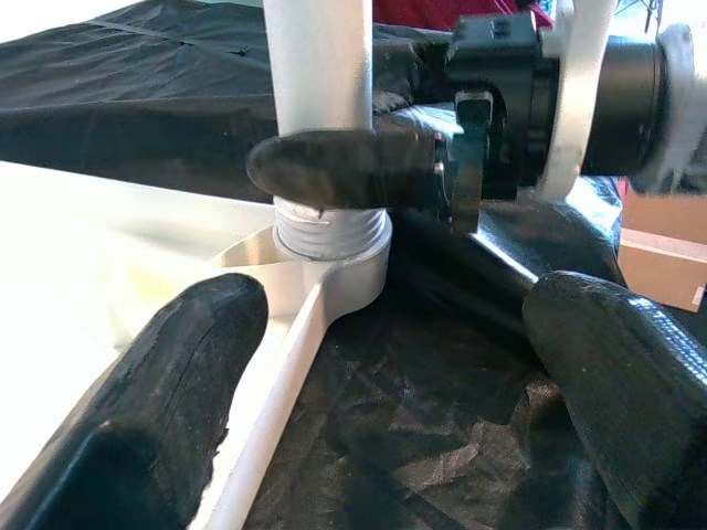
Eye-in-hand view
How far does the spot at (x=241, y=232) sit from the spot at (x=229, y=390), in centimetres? Around 13.6 cm.
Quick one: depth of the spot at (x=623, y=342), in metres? Depth: 0.070 m.
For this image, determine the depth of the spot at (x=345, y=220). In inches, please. About 6.8 in.
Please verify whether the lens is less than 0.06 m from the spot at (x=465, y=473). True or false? false
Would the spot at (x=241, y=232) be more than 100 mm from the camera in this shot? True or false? true
